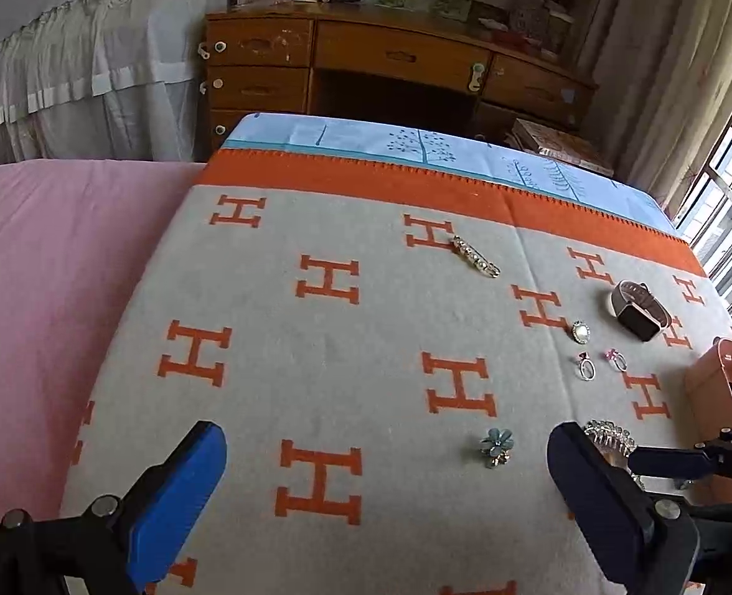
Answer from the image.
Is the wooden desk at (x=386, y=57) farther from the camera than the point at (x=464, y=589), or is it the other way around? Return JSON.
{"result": "wooden desk at (x=386, y=57)"}

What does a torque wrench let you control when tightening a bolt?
How much twisting force is applied.

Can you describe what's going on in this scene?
A gripper is reaching over a surface covered with a pale cloth that has an orange letter pattern, with several small pieces of jewelry scattered on its right side. Beyond it are a wooden desk with drawers and some curtains, with a window at the right edge. A pink surface is visible on the left.

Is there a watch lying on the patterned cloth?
Yes, a watch with a dark square face is lying on the right side of the cloth.

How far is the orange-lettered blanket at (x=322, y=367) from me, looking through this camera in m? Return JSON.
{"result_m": 0.239}

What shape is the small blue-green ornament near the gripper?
Like a flower with petals.

